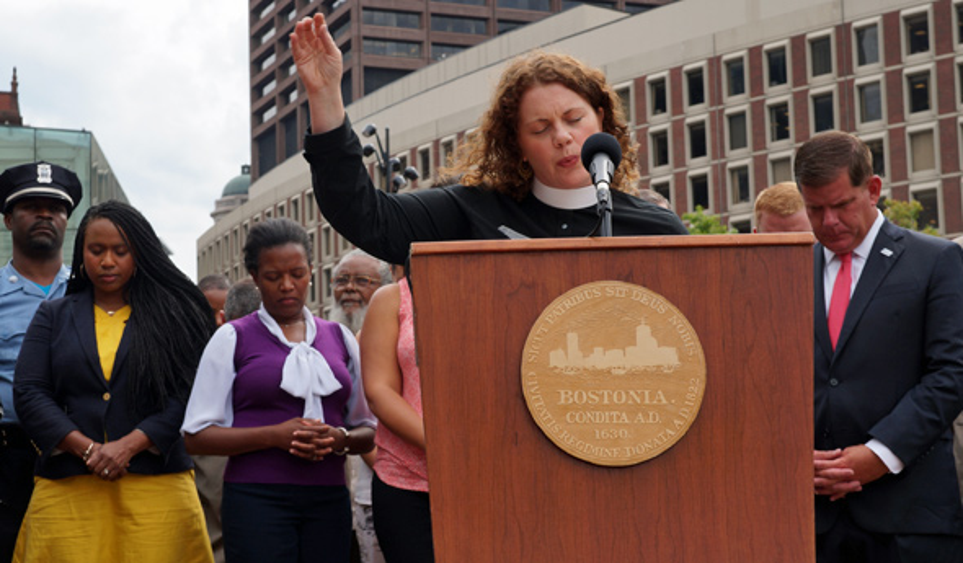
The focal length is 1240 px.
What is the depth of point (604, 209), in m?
2.593
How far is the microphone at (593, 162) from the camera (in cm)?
280.7
